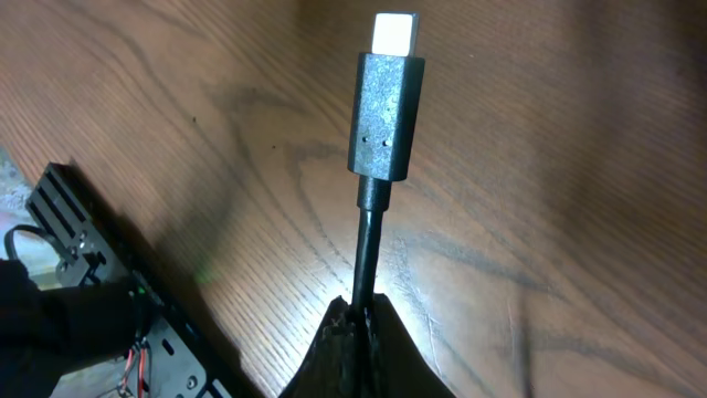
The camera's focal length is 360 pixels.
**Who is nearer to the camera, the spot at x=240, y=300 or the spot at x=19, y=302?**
The spot at x=19, y=302.

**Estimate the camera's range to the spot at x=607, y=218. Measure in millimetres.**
209 millimeters.

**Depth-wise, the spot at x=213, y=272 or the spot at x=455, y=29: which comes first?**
The spot at x=455, y=29.

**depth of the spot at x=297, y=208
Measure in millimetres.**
286 millimeters.

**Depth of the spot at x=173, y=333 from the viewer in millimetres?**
283 millimeters.

